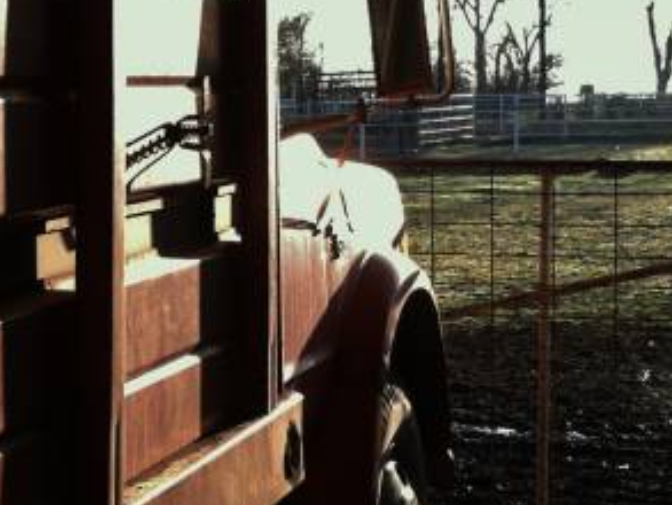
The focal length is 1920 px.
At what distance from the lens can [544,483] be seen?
7.13m

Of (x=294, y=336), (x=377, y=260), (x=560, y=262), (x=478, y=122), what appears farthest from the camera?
(x=478, y=122)

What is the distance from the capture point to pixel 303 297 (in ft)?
13.3

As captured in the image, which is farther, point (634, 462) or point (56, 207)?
point (634, 462)

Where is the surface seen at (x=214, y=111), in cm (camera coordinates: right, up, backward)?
(-21, 25, -336)

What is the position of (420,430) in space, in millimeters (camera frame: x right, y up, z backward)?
(233, -489, -5287)

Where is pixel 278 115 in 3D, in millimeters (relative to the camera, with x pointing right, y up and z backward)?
(-109, 260, -3650)

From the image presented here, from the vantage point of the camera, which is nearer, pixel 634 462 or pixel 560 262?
pixel 634 462

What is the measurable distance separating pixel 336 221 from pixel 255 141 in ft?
3.48

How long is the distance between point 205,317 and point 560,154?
35.9 meters

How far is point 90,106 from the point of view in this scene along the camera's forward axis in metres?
2.61

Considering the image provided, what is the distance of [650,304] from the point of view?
1398 cm

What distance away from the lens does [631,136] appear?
4243 centimetres

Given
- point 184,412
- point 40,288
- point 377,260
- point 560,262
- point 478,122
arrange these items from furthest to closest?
point 478,122
point 560,262
point 377,260
point 184,412
point 40,288

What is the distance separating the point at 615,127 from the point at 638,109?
4.99ft

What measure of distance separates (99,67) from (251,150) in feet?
2.93

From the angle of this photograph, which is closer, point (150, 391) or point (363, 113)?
point (150, 391)

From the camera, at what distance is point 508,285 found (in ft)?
43.7

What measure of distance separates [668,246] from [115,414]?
47.2 ft

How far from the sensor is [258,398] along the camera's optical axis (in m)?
3.47

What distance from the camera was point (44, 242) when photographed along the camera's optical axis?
2601 millimetres

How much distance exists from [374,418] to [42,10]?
1.91m

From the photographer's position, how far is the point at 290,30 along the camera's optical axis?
14.2 feet
